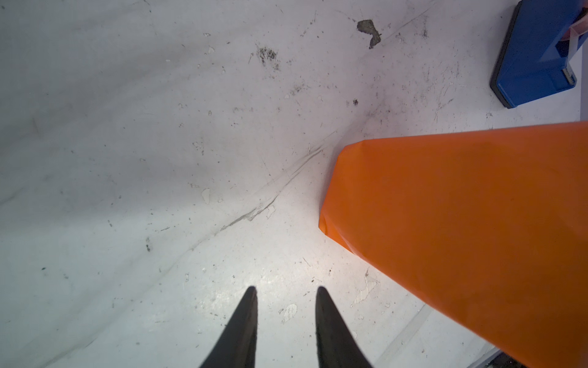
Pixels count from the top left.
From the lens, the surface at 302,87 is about 193 millimeters away.
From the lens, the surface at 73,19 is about 132 millimeters away.
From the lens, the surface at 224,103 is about 168 millimeters away.
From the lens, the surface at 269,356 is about 191 millimeters away.
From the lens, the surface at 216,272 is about 171 millimeters away.
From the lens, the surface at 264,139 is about 182 millimeters away.
